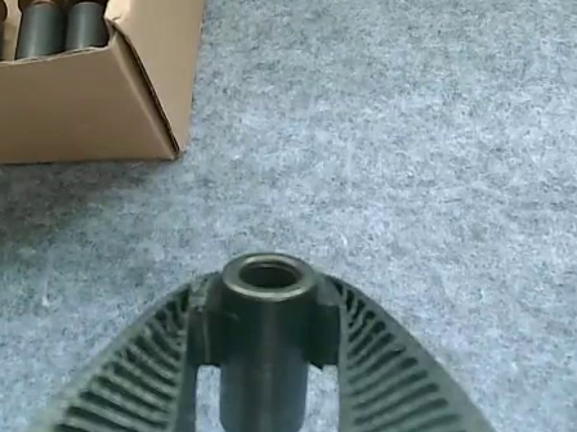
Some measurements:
The real-world distance between point (296, 75) and the black sleeve @ (264, 350) is approximately 0.141 metres.
The real-world distance between point (504, 385) and point (350, 223) is approximately 0.067 metres.
The real-world distance between point (83, 304) and point (307, 1) is approximately 0.150 metres.
The real-world distance between point (488, 376) and point (235, 43) is approximately 0.158 metres.
For the black sleeve @ (264, 350) versus point (350, 223), the deeper object is point (350, 223).
From where the picture was taken, point (488, 376) is about 0.169 metres away.
